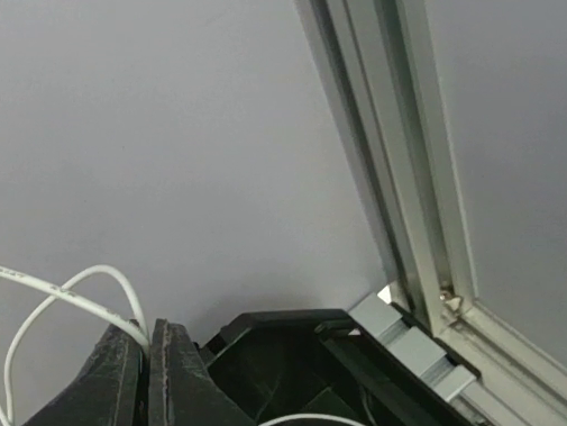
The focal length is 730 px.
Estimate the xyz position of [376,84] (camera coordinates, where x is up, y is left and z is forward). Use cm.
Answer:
(4.6, -3.2, 27.6)

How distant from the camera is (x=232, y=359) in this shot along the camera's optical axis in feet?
0.984

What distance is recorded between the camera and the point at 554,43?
8.90 inches

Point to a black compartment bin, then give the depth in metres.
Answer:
[328, 364], 0.322 metres

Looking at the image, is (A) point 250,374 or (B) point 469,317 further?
(B) point 469,317

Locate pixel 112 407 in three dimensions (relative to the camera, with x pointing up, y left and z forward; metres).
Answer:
(-0.027, 0.023, 0.095)

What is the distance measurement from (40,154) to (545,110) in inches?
6.37

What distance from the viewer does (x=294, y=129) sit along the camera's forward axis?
0.985 feet

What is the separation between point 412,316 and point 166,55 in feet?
0.687

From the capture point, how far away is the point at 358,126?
0.303m

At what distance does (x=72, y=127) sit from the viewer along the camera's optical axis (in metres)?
0.232

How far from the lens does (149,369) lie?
0.114 m

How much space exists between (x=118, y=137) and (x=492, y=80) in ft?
0.414

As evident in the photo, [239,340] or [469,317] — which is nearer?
[239,340]

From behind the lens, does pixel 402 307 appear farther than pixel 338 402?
Yes

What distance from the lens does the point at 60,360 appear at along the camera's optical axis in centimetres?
28.2

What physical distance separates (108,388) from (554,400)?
312 mm

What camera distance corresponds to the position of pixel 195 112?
0.263 meters
